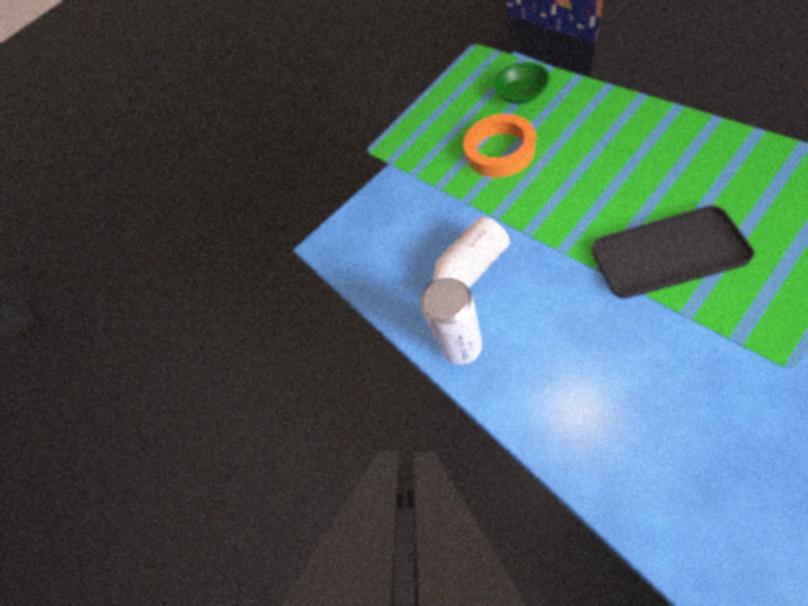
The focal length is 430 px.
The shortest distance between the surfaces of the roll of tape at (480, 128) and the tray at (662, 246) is 7 inches.
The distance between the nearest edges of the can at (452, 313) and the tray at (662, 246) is 7 inches.
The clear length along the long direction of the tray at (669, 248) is 6 inches.
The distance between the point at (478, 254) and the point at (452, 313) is 6 inches.
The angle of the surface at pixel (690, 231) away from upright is 90°.
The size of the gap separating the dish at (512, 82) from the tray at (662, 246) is 11 inches.
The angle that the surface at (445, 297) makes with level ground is 0°.
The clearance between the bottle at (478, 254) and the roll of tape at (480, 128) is 4 inches.
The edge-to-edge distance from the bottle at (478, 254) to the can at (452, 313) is 1 inch.
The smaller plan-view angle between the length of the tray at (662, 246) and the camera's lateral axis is 11°.
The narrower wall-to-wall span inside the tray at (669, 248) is 3 inches.
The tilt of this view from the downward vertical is 30°.
